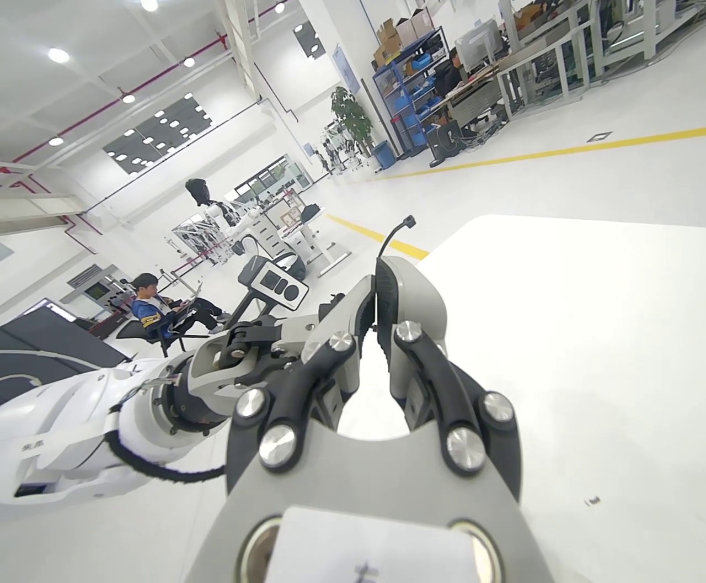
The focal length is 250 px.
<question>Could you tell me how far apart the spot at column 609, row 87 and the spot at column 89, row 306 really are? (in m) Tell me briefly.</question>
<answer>It's about 8.38 metres.</answer>
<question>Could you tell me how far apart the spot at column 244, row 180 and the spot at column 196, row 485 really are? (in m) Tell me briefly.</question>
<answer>It's about 6.29 metres.</answer>
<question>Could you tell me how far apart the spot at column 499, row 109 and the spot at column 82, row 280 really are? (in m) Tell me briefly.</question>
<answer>It's about 8.06 metres.</answer>
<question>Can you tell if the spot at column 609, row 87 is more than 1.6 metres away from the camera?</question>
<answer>Yes</answer>
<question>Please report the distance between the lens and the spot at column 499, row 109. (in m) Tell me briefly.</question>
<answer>Maybe 3.69 metres.</answer>
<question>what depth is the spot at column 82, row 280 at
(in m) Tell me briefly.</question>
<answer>Maybe 4.77 metres.</answer>
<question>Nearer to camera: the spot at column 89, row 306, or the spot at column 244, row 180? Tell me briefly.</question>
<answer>The spot at column 89, row 306 is the nearer one.</answer>
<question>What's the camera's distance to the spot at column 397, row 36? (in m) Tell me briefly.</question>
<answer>3.91 metres or so.</answer>
